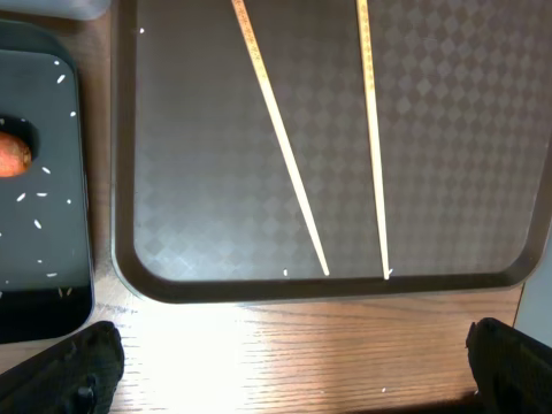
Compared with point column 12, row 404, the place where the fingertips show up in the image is higher.
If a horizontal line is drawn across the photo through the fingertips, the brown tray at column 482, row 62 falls above it.
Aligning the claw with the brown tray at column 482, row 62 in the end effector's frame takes 16.7 cm right and 4.3 cm up.
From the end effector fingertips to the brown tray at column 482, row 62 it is 32.9 cm.
